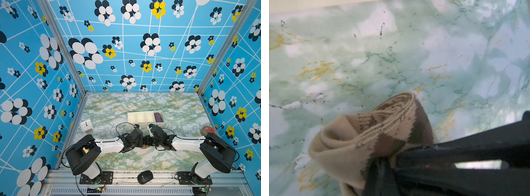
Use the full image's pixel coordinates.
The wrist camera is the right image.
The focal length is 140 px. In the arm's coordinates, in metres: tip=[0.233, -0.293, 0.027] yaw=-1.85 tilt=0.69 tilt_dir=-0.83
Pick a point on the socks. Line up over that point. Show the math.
Socks: pixel (343, 153)
Where the gripper would land: (367, 153)
Error right in the picture ≈ -0.026 m
Error up in the picture ≈ 0.015 m
Picture right, in the arm's axes = (cos(yaw), sin(yaw)) = (cos(-1.85), sin(-1.85)) = (-0.276, -0.961)
Picture up, in the arm's axes = (-sin(yaw), cos(yaw)) = (0.961, -0.276)
Move = error right × picture right + error up × picture up = -0.026 × (-0.276, -0.961) + 0.015 × (0.961, -0.276) = (0.022, 0.021) m
Target = tip + move = (0.233, -0.293) + (0.022, 0.021) = (0.255, -0.272) m
Length of the move = √(0.022² + 0.021²) = 0.030 m
Lined up already (within 0.02 m)? 0.030 ≥ 0.02, so no
